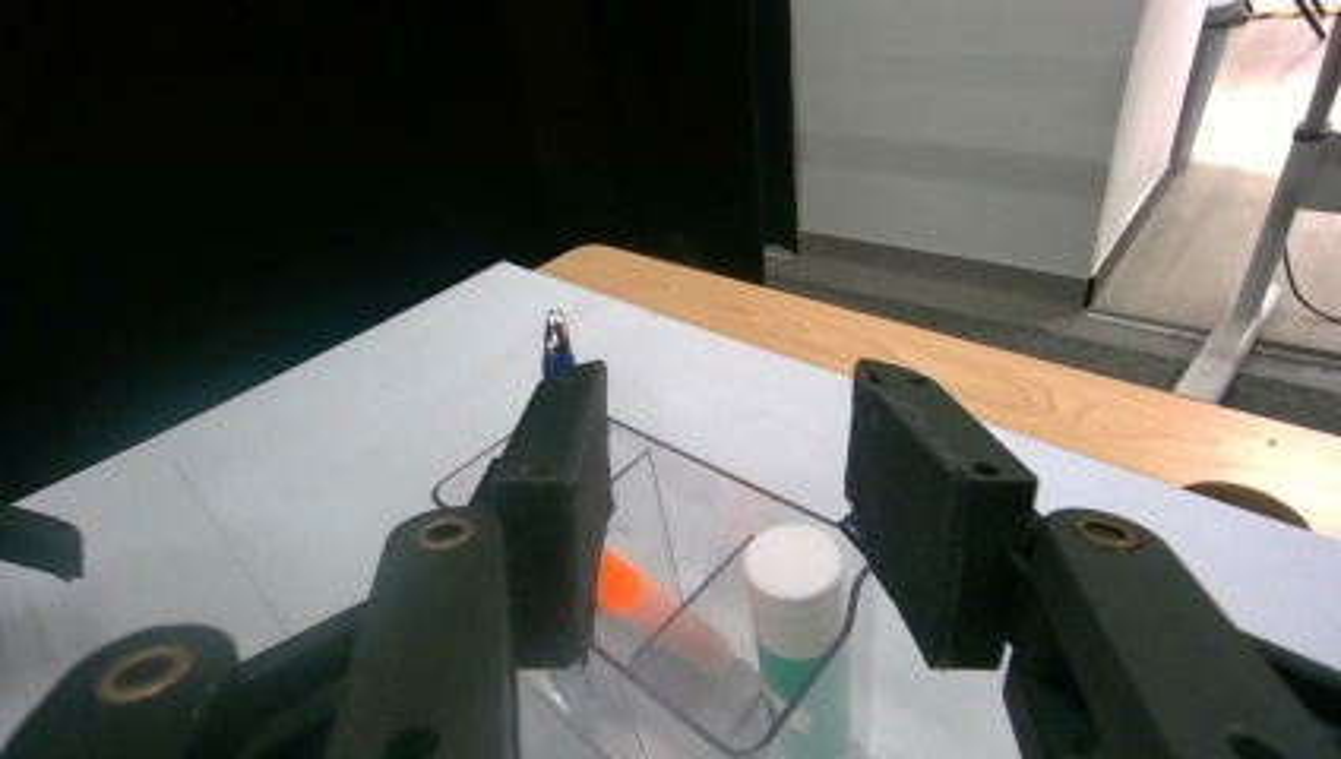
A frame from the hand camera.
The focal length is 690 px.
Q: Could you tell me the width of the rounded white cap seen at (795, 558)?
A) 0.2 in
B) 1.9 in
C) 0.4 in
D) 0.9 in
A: D
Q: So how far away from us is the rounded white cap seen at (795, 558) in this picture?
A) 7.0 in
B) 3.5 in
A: A
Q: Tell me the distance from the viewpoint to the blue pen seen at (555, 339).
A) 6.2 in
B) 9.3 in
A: B
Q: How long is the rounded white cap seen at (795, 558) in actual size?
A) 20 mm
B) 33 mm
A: B
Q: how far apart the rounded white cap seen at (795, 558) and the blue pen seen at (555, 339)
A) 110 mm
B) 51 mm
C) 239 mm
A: A
